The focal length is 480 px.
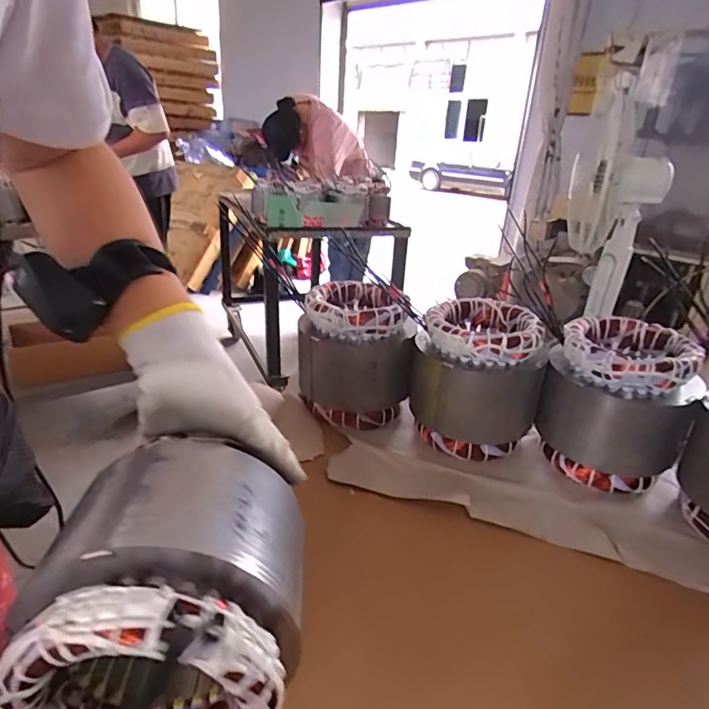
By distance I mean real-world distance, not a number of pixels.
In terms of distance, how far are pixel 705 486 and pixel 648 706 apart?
21.8cm

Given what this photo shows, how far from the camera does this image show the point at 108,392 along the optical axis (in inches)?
85.73

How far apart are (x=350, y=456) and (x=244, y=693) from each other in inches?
13.11

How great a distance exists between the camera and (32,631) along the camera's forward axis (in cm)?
21.4

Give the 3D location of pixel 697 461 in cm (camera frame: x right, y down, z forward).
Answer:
(32.8, 10.2, 46.3)

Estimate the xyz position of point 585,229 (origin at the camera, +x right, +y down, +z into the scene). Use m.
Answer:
(0.717, -0.386, 1.502)

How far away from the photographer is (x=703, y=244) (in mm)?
2135

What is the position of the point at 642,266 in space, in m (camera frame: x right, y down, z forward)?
(1.505, -0.460, 2.534)

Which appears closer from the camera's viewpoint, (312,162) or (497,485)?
(497,485)

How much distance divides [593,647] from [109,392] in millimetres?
2223

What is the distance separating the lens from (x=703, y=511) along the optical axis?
46.6 centimetres

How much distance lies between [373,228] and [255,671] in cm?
188.8

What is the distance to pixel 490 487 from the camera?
1.751 ft

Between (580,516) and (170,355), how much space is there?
0.431m

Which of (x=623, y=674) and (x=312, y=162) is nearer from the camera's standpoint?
(x=623, y=674)

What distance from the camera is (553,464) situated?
0.570 metres

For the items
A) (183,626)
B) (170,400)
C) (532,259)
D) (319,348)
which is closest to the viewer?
(183,626)

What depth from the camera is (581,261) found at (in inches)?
89.51

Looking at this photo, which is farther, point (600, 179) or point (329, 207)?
point (329, 207)

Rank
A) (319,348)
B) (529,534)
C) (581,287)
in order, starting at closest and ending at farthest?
(529,534)
(319,348)
(581,287)

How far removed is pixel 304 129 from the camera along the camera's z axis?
240.7 cm

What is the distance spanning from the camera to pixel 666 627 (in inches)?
15.04

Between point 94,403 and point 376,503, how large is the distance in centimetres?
199.0
